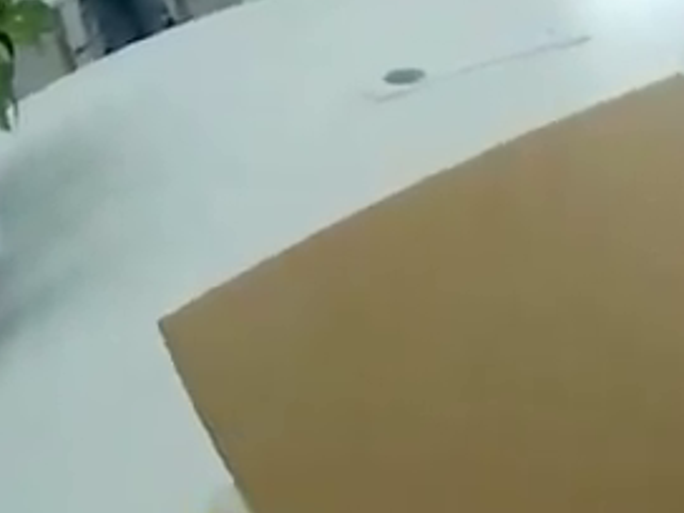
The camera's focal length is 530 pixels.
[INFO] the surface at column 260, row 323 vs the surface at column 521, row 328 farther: the surface at column 260, row 323
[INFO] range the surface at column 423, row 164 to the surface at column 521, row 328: 26.6 centimetres
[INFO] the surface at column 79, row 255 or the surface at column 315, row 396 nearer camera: the surface at column 315, row 396
